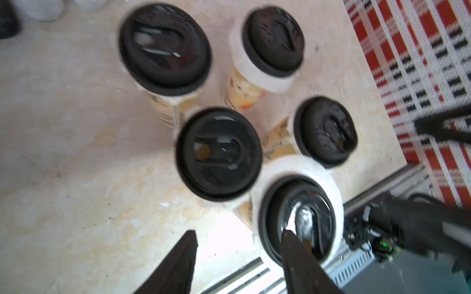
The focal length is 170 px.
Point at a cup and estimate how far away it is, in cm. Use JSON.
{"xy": [265, 35], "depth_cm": 18.6}
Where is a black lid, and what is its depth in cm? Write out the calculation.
Pixel: (218, 148)
Endpoints: (176, 156), (261, 152)
Span in pixels = √((261 - 176)² + (156 - 152)²) = 85 px
True span ≈ 8.0 cm
Depth = focal length × true span / span in pixels = 170 × 8.0 / 85 = 16.0 cm
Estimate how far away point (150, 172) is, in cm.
29.6
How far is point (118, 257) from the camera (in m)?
0.261
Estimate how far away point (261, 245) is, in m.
0.158
